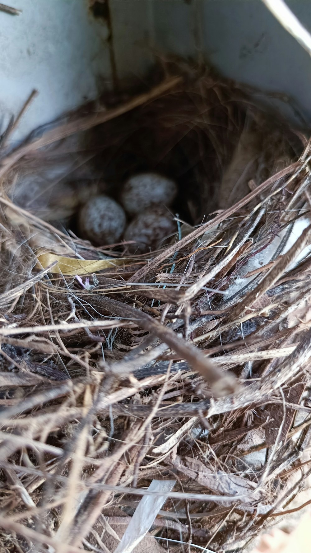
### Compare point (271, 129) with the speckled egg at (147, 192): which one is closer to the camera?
point (271, 129)

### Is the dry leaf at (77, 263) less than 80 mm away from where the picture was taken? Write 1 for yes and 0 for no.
0

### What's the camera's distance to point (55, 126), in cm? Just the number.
13.3

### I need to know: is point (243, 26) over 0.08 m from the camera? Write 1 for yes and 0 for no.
1

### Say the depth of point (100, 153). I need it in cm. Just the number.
14.6

